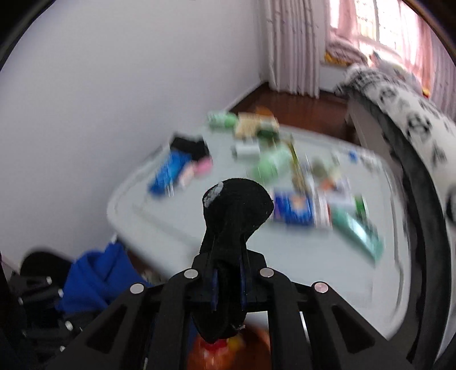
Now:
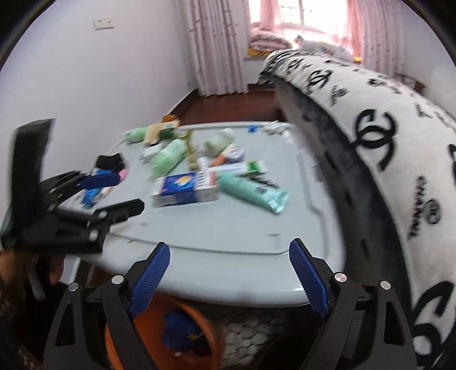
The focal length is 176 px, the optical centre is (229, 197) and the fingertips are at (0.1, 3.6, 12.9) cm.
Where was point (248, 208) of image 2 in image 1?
[352, 249]
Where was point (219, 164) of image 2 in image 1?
[326, 191]
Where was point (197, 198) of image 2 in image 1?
[309, 228]
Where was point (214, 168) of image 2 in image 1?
[326, 197]
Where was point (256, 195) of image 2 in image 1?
[362, 240]
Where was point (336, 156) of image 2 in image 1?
[425, 218]
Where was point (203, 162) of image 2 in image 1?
[312, 185]
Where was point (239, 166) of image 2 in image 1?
[347, 201]
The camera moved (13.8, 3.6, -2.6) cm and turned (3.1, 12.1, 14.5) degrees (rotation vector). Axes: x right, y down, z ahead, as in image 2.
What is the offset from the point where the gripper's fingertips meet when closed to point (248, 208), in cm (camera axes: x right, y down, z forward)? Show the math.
Match in image 1: (352, 249)
Lens distortion: too large to triangulate
Depth ≈ 28.7 cm
Right of the camera = (x − centre x) × depth / focal length = (248 − 229) × 28.7 / 176 = 3.1 cm
Down from the camera = (y − centre y) × depth / focal length = (208 − 197) × 28.7 / 176 = 1.8 cm
Offset = (right, down, depth) − fingertips = (3.1, 1.8, 28.7) − (0.1, 3.6, 12.9) = (3.0, -1.8, 15.8) cm
Between the fingers? no
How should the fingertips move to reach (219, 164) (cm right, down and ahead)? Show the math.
Match in image 1: (326, 191)
Lens distortion: too large to triangulate
Depth ≈ 36.3 cm
Right of the camera ≈ -2.2 cm
Down from the camera ≈ -7.0 cm
Offset = (right, down, depth) − fingertips = (-2.2, -7.0, 36.3) − (0.1, 3.6, 12.9) = (-2.3, -10.6, 23.4) cm
Between the fingers? no
